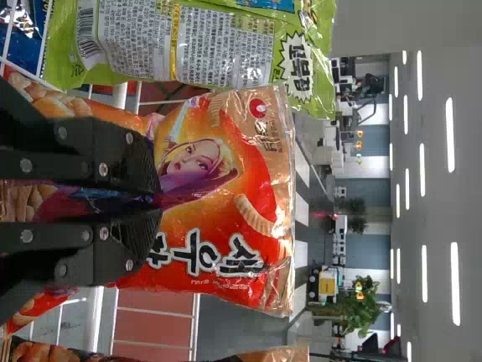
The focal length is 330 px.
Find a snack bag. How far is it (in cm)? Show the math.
Pixel: (109, 42)
Opposite edges: (49, 35), (329, 67)
Apparent size = √((329 - 49)² + (67 - 35)²) = 282 px
True size ≈ 22.4 cm
Depth = focal length · true size / apparent size = 330 · 22.4 / 282 = 26.2 cm
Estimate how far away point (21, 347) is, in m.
0.226
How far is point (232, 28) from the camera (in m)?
0.252
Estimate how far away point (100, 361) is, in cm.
21.9
